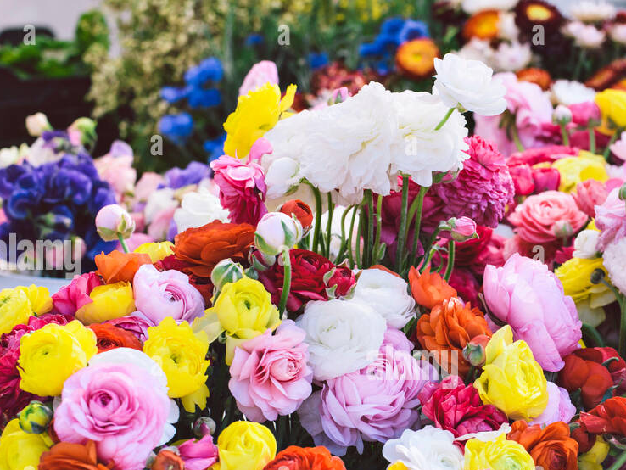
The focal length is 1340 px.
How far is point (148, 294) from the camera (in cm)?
95.5
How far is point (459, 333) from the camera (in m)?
0.973
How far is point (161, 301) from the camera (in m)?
0.952
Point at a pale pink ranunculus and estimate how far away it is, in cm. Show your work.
Location: (533, 308)
Edges: (501, 266), (566, 355)
Size in pixels = √((566 - 501)² + (355 - 266)²) = 110 px
True size ≈ 8.2 cm
Distance = focal length × true size / size in pixels = 1340 × 8.2 / 110 = 99.9 cm
